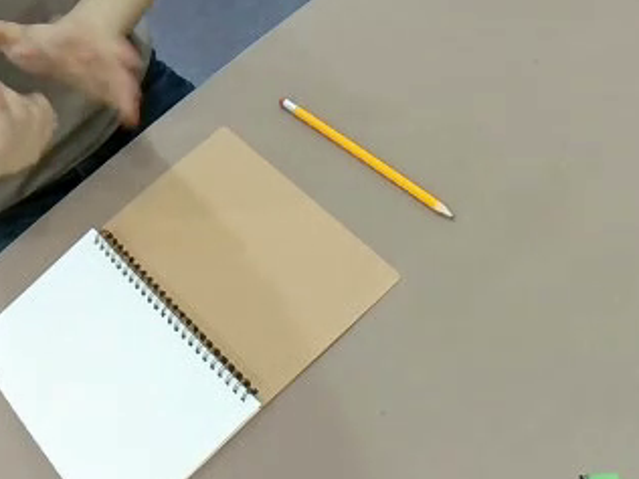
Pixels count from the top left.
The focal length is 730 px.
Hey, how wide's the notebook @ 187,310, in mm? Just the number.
283

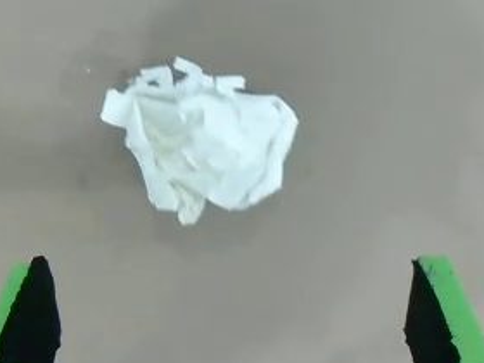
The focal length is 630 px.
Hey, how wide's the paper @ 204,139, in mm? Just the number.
42

